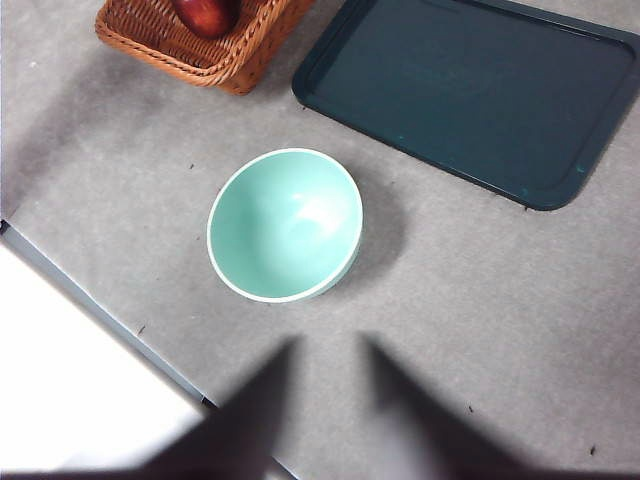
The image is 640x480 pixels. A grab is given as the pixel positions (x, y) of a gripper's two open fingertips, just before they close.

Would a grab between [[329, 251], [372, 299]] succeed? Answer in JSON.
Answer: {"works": true}

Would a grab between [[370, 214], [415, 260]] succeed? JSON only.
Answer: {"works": false, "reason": "finger_hits_object"}

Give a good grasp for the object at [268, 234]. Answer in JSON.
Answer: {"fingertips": [[310, 219], [357, 171]]}

